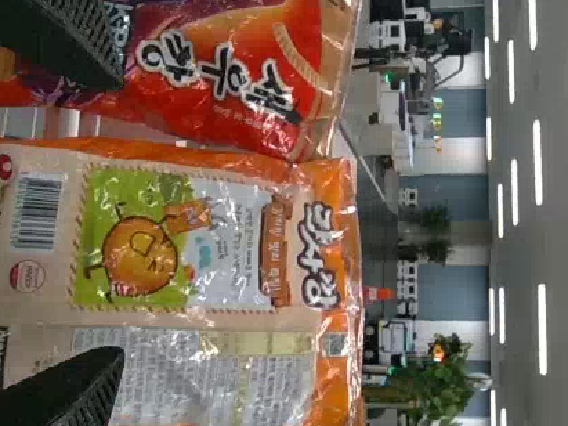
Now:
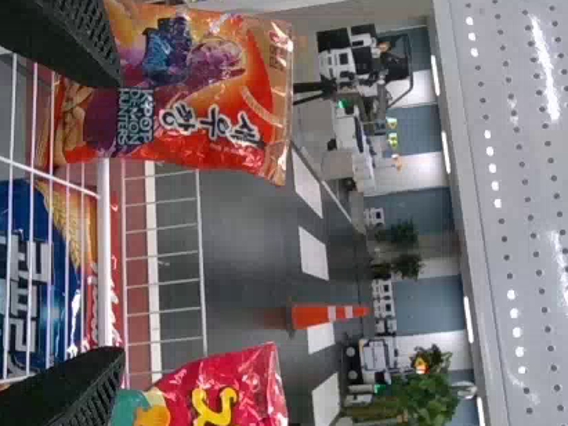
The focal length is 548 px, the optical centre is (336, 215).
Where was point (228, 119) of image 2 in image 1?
[247, 69]
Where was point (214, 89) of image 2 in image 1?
[232, 19]
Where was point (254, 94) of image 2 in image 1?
[295, 38]
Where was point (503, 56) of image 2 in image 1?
out of view
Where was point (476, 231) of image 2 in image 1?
out of view
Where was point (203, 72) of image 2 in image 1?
out of view
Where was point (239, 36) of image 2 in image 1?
out of view
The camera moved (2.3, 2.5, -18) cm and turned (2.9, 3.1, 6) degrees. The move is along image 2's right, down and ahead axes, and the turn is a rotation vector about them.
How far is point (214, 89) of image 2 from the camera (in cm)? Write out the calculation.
Same point in image 1: (232, 19)
Lens distortion: small
Without the rotation = (232, 19) rotated by (-2.9, -3.1, -6) degrees = (184, 61)
Shift in x = 184 - 214 = -30 px
Pixels from centre = 184 - 336 = -152 px
Depth = (focal length * move right - pixels from centre * move ahead) / shift = (548 * 2.3 - (-152) * (-18)) / (-30) = (1260.4 - 2736) / (-30) = -1475.6 / (-30) = 49.2 cm
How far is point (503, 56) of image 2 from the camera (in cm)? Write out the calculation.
Same point in image 1: out of view, so can't triangulate
Depth ~ 49.8 cm
